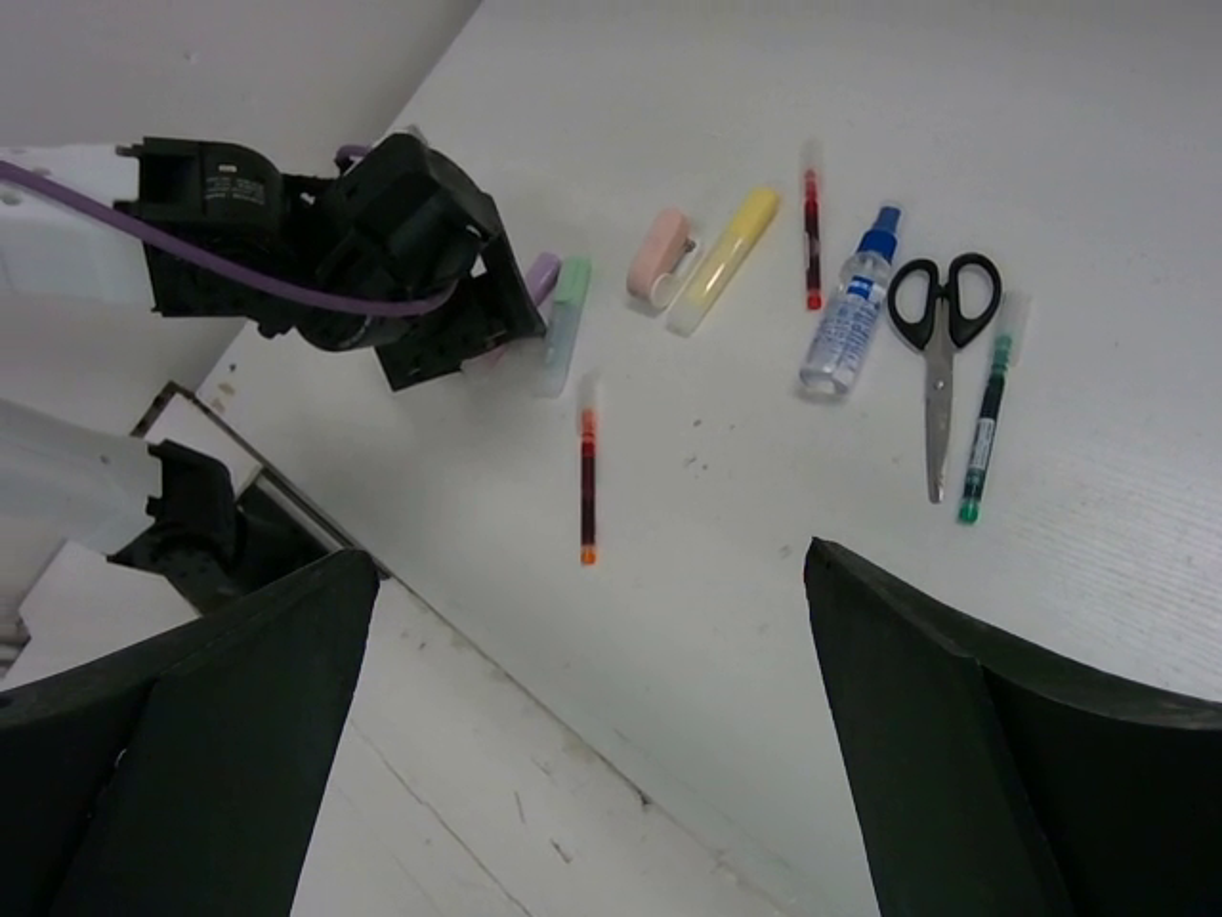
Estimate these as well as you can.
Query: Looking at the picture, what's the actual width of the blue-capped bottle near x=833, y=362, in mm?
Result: 29mm
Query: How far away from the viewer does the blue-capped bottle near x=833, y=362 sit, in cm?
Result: 44.5cm
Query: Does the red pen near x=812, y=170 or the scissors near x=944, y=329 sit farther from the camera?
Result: the red pen
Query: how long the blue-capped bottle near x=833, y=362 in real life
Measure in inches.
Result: 5.2in
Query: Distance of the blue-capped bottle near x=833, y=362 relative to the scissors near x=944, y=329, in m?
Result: 0.070m
